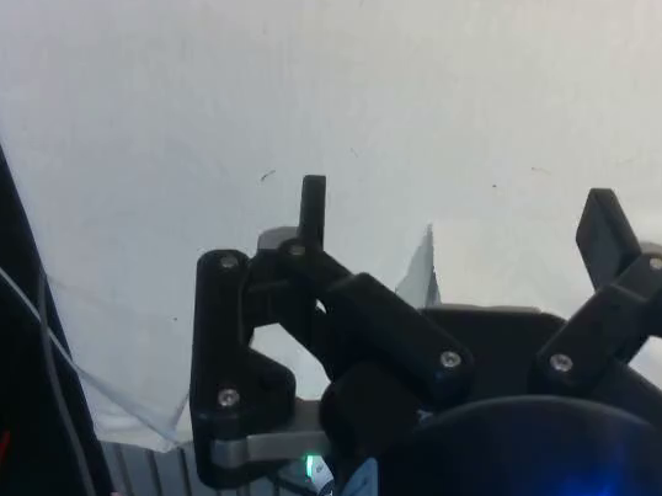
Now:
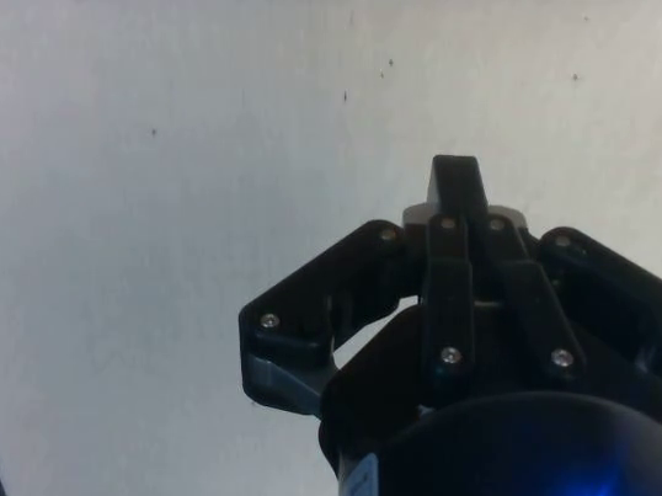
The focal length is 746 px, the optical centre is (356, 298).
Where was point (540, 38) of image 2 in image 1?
out of view
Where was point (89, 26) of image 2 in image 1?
out of view
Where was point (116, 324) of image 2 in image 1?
[145, 100]
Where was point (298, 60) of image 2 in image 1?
out of view
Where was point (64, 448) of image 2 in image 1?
[100, 224]
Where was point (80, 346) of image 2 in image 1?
[113, 122]
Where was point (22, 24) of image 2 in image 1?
out of view
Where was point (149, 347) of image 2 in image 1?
[174, 123]
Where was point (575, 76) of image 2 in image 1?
out of view
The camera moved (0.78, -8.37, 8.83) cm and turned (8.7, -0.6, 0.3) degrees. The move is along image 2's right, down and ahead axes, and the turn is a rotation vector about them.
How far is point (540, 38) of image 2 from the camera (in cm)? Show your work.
Same point in image 1: out of view, so can't triangulate
Depth by eye ≈ 40.5 cm
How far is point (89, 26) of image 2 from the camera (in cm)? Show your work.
Same point in image 1: out of view, so can't triangulate
Depth by eye ≈ 41.5 cm
